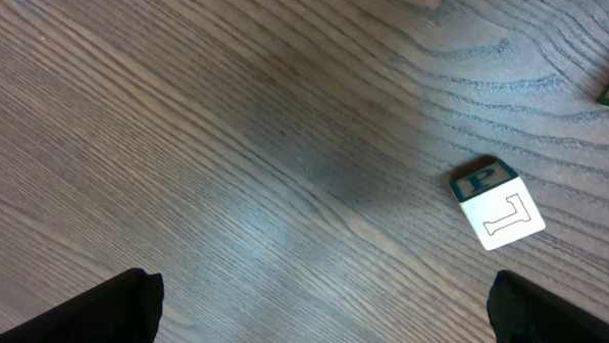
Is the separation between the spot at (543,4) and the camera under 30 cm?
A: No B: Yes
B
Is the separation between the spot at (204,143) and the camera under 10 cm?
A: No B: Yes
A
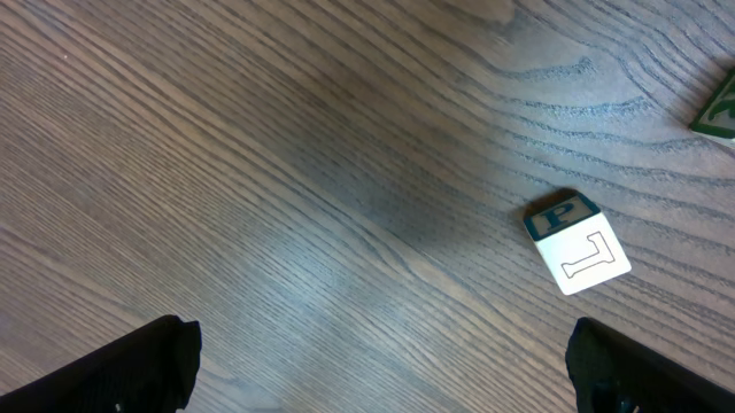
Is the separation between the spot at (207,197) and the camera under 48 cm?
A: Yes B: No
A
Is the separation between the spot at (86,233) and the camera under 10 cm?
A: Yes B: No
B
